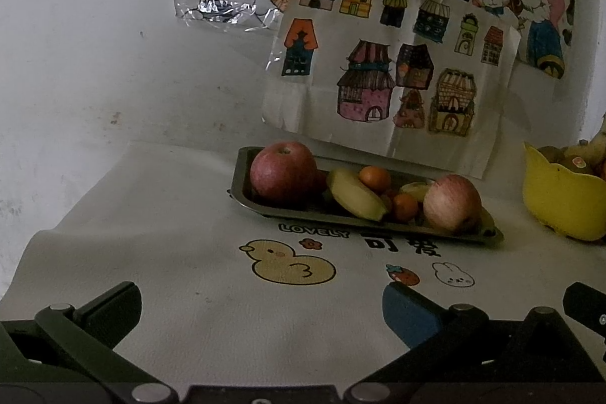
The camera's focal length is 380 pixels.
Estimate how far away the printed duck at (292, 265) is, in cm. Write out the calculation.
True size ≈ 6.7 cm
Endpoints: (247, 256), (335, 274)
Apparent size = √((335 - 247)² + (274 - 256)²) = 90 px
Distance = focal length × true size / apparent size = 380 × 6.7 / 90 = 28.3 cm
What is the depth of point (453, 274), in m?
0.294
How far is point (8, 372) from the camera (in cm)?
5.7
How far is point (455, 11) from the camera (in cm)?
44.9
